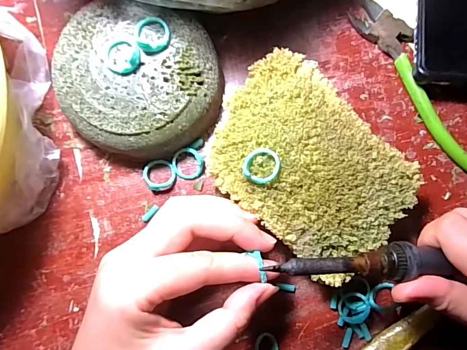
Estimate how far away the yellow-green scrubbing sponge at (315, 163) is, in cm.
23.6
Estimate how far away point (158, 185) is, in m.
0.25
